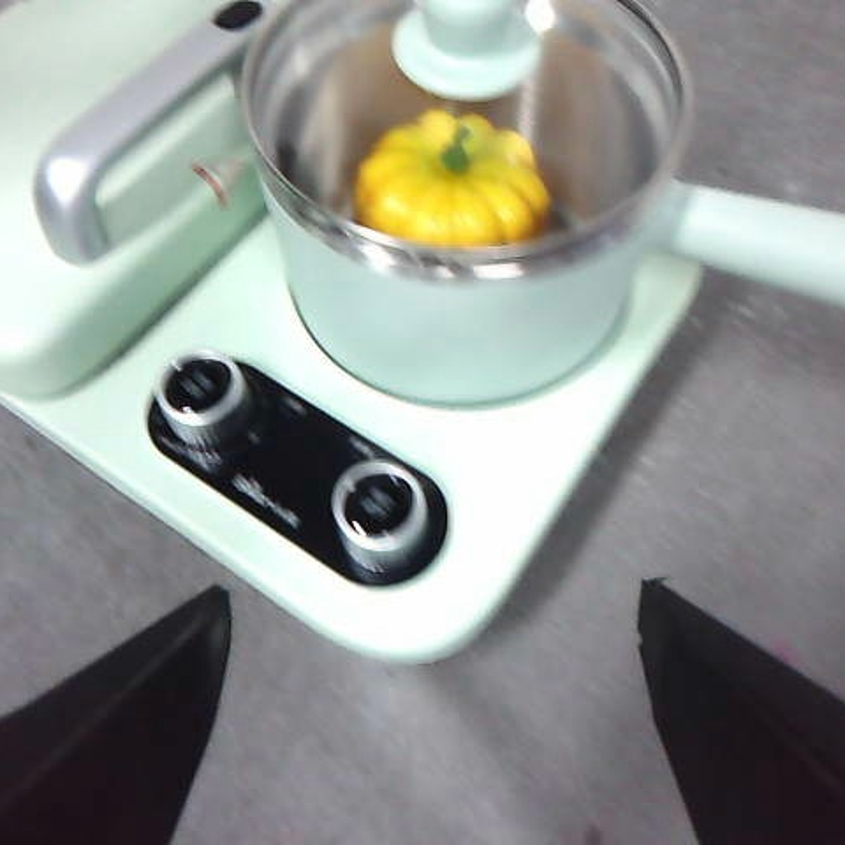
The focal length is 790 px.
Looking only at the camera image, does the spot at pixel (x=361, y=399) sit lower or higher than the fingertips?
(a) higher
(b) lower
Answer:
(a)
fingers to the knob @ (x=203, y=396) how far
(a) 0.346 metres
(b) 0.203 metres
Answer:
(b)
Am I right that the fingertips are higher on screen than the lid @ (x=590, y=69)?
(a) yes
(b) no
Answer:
(b)
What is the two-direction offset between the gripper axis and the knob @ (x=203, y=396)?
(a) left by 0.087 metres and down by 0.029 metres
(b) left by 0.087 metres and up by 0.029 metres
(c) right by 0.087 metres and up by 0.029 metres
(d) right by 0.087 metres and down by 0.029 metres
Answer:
(a)
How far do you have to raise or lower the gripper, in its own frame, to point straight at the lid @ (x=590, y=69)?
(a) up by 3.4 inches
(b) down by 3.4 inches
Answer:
(a)
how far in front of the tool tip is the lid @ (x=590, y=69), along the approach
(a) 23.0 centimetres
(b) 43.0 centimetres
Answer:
(a)
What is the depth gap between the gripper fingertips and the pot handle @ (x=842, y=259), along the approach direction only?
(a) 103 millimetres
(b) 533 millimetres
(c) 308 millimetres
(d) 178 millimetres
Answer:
(d)
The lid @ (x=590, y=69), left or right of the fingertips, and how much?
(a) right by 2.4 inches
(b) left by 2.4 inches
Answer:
(a)
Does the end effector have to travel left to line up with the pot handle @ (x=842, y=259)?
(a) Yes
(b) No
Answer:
(b)
